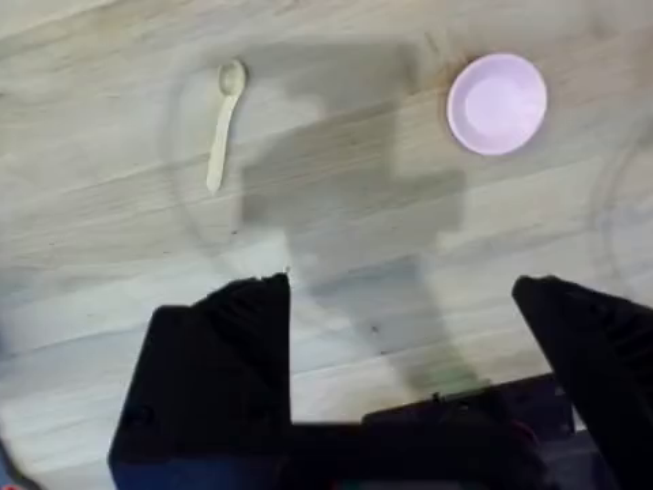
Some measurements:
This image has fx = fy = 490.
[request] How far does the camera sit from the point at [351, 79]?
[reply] approximately 42.0 centimeters
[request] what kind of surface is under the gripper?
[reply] It's a light, pale wood-grain surface.
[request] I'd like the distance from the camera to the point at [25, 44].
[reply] approximately 40.3 centimeters
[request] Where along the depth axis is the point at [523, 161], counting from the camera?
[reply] approximately 44.3 centimeters
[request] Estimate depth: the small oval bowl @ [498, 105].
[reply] approximately 42.5 centimeters
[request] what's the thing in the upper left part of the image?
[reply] a small wooden spoon
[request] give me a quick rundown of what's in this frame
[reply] A small wooden spoon lies at the upper left and a pale pink bowl sits at the upper right, both on a light wood-grain surface. Black gripper jaws come in from the bottom, and a shadow falls across the middle. Part of a dark object with a bit of red shows at the lower left edge.
